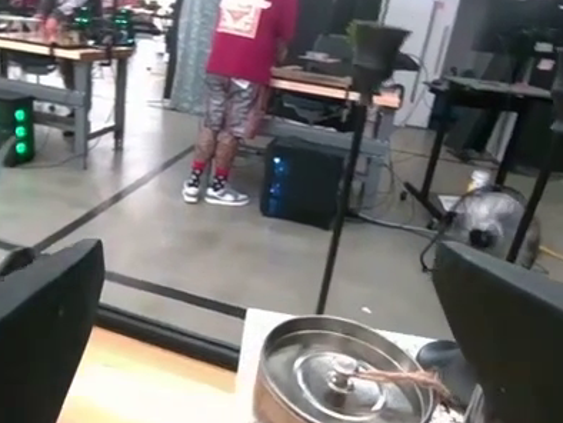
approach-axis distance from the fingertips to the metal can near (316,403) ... 5 centimeters
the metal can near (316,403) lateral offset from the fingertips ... 2 centimeters right
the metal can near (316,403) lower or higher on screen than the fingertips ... lower
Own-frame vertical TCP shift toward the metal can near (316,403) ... down
